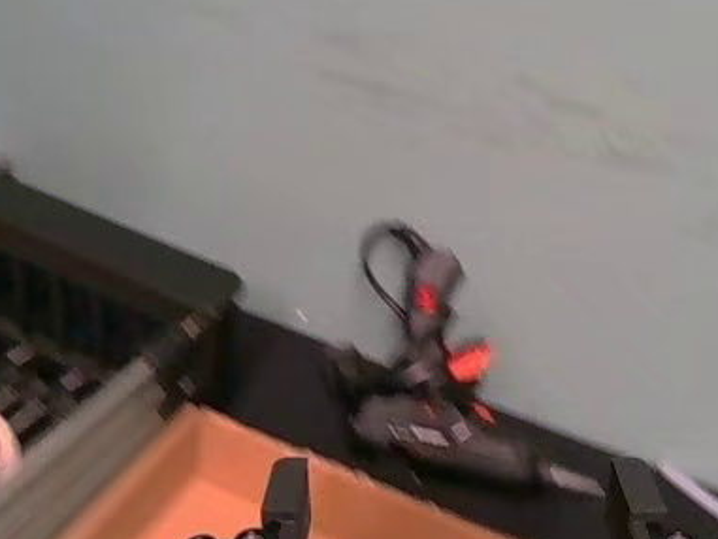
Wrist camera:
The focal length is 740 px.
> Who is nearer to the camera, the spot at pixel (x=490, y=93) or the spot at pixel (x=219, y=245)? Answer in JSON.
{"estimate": "spot at pixel (x=490, y=93)"}
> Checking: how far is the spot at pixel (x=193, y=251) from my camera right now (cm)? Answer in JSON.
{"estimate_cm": 45.5}
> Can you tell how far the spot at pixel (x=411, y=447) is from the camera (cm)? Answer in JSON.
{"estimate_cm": 35.6}
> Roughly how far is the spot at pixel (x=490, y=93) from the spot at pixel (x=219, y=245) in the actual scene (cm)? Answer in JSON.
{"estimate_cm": 19.1}
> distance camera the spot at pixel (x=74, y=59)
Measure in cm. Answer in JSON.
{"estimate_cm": 42.7}
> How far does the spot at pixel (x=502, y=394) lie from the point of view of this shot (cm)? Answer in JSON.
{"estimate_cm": 40.8}
